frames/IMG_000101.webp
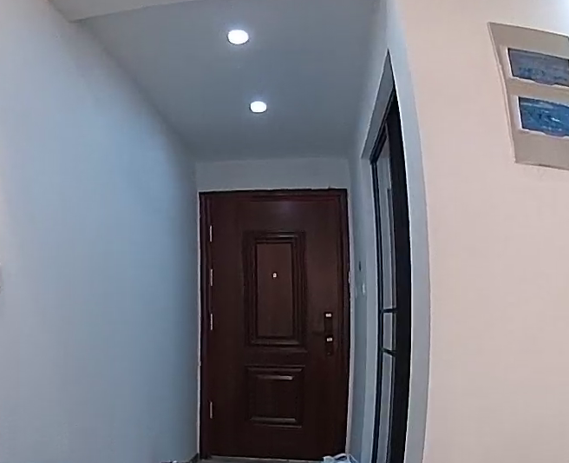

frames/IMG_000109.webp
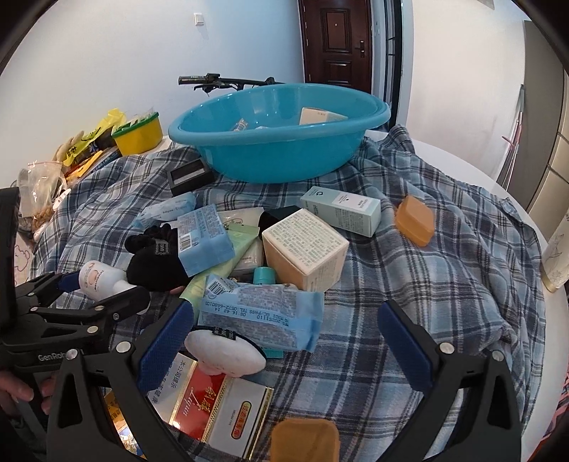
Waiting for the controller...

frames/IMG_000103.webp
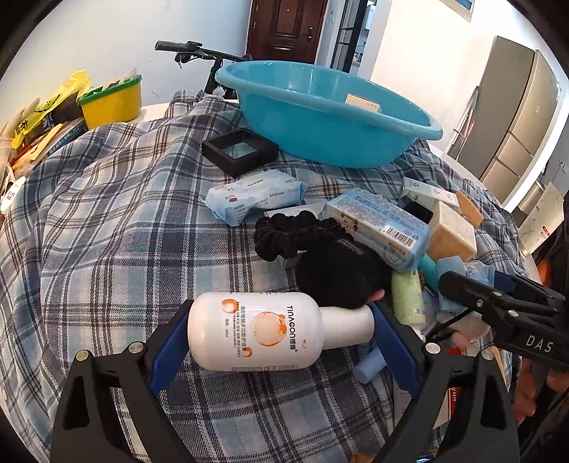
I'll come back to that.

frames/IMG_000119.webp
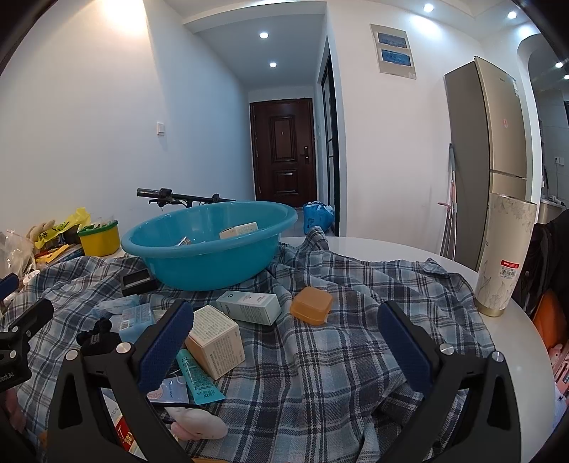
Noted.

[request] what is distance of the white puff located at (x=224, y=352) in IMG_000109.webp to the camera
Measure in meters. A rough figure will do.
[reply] About 0.1m
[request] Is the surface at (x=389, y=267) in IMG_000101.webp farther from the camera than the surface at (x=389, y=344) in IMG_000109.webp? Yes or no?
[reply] Yes
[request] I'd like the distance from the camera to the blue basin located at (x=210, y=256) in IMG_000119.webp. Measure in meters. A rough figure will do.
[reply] About 0.3m
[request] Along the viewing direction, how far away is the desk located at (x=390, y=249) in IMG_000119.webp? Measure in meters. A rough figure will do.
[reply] About 0.5m
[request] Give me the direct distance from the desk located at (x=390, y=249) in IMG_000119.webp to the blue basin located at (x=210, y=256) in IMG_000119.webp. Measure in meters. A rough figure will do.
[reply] About 0.4m
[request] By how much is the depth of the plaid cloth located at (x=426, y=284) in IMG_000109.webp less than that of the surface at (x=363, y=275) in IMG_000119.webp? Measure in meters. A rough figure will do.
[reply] 0.2m
